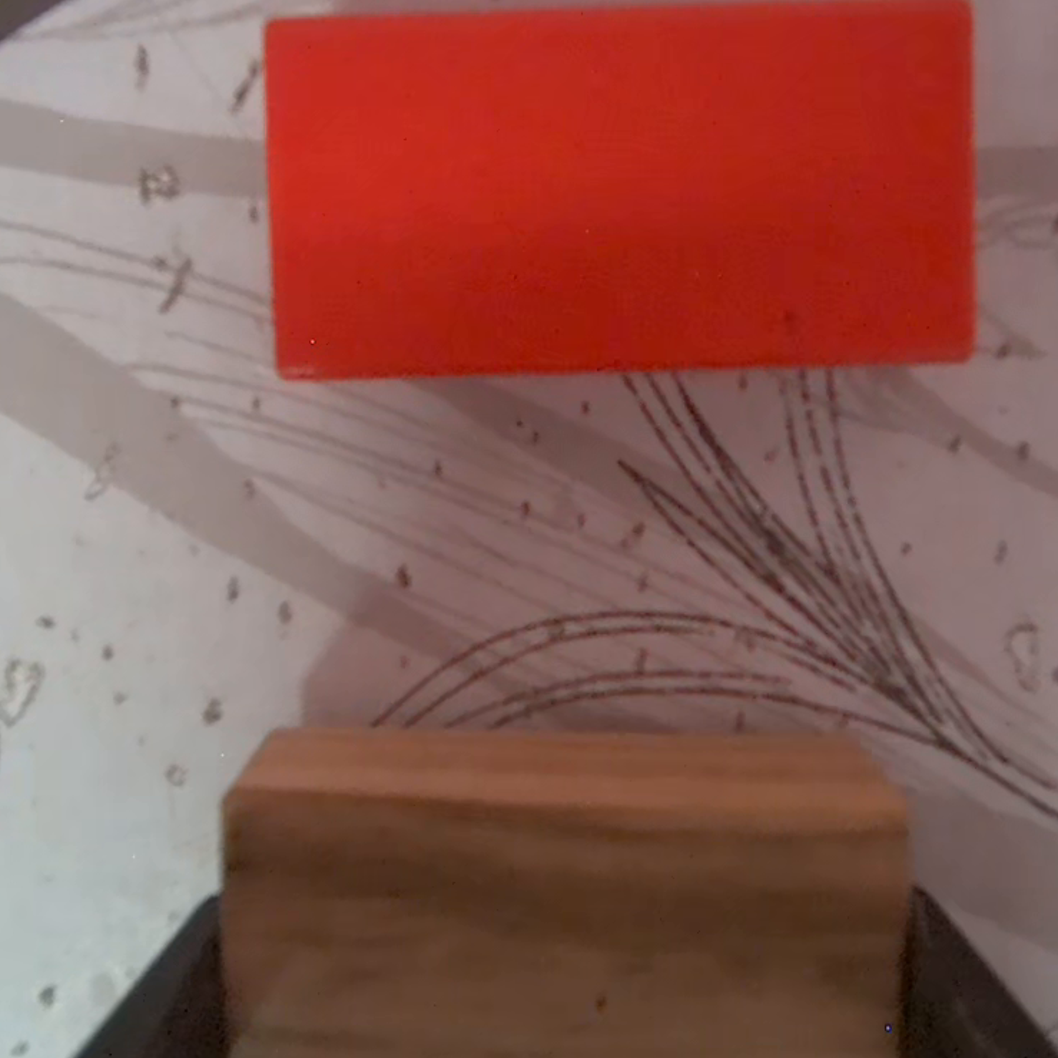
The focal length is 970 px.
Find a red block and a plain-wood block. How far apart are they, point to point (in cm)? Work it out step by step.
Red block: pixel (637, 188), depth ≈ 8.2 cm
Plain-wood block: pixel (543, 934), depth ≈ 8.2 cm
Difference in the image plane ≈ 5.9 cm
Depth difference = 8.2 − 8.2 = 0.0 cm
Total distance = √(difference in the image plane² + depth difference²) = √(5.9² + 0.0²) = 5.9 cm
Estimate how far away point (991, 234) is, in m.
0.097
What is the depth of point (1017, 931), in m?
0.102
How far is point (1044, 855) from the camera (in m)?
0.101
